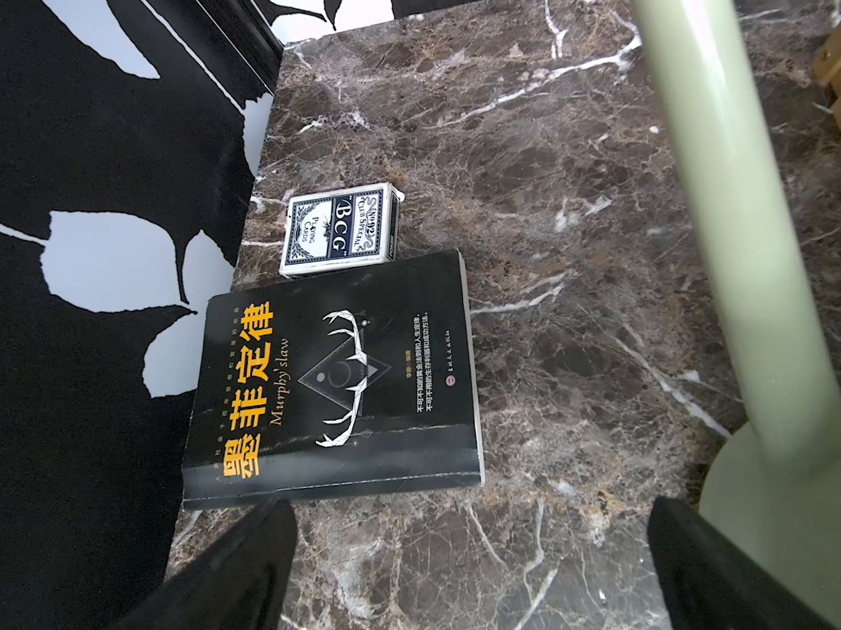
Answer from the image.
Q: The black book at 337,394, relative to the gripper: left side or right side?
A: For the black book at 337,394, it's left.
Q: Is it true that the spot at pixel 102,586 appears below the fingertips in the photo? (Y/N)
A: Y.
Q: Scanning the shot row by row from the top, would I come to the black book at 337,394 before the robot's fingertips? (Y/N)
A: Y.
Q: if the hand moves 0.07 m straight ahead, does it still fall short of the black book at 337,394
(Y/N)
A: Y
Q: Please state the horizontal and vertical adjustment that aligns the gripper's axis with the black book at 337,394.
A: Go 0.091 m left and 0.078 m down.
